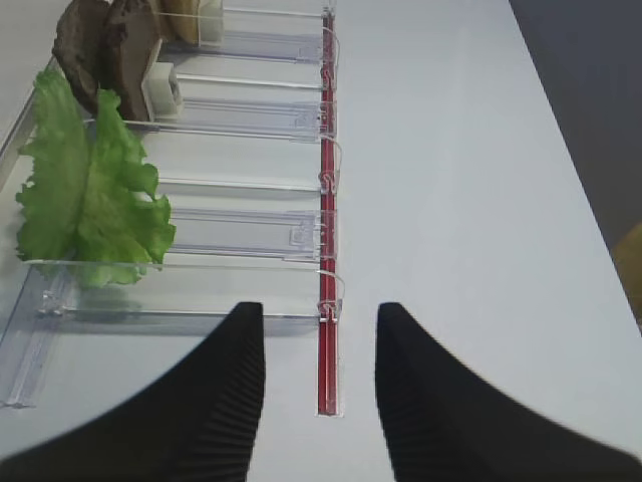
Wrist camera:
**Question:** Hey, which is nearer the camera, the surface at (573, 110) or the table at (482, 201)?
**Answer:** The table at (482, 201).

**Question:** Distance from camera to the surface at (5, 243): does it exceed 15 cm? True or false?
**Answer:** True.

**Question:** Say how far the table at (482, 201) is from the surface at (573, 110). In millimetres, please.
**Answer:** 485 mm.

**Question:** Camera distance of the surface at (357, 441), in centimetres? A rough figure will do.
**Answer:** 27 cm.

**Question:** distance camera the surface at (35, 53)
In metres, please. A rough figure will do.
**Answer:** 0.43 m.

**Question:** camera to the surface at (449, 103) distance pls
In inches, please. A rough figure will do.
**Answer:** 17 in.

